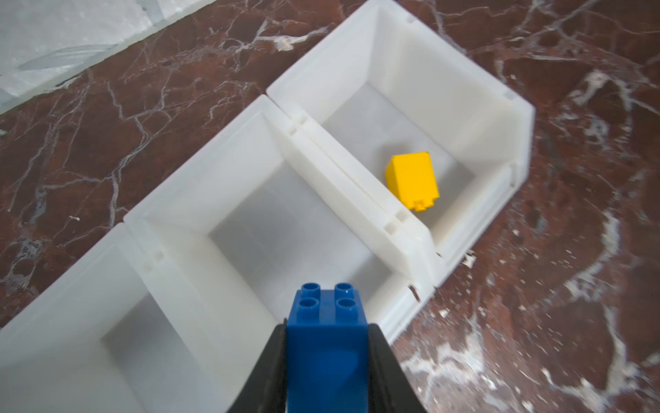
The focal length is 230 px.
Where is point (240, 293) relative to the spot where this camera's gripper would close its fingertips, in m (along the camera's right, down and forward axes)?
(-0.069, 0.014, 0.089)

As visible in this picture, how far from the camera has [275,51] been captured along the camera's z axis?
270 mm

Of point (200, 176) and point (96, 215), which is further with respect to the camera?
point (96, 215)

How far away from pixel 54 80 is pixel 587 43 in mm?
618

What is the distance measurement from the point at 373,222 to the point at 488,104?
12.1 centimetres

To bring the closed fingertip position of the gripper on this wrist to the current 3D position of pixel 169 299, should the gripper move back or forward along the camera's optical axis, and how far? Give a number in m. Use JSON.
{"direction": "forward", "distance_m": 0.042}

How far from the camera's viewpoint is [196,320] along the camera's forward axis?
0.435 ft

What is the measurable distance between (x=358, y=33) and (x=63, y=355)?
32.2 centimetres

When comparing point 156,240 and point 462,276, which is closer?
point 156,240

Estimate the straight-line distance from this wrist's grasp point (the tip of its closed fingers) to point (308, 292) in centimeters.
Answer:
2.1

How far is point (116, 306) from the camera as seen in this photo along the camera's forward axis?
0.612 ft

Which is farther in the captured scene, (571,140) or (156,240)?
(571,140)

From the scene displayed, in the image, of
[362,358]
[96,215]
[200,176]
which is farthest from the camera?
[96,215]

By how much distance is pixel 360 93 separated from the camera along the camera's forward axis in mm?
251

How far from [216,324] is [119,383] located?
14.4 centimetres

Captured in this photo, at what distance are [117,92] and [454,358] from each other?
1.403ft

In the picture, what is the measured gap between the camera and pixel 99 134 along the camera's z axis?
25.3 centimetres

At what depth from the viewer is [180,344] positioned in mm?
200

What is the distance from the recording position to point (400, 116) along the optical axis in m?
0.24

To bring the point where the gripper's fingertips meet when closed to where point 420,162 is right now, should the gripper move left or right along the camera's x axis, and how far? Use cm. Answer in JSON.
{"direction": "right", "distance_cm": 7.8}

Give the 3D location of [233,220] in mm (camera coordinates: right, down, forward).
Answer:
(-91, 14, 222)

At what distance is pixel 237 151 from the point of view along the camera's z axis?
0.17 meters

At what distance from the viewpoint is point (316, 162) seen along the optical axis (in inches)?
6.02

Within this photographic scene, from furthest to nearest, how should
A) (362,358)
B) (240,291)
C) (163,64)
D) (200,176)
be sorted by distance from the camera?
1. (163,64)
2. (240,291)
3. (200,176)
4. (362,358)

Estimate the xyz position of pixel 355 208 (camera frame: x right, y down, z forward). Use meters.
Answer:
(0.017, 0.002, 0.149)

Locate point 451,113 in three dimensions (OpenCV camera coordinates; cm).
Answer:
(10.4, -7.3, 19.8)

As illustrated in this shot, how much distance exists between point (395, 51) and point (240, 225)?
0.659 feet
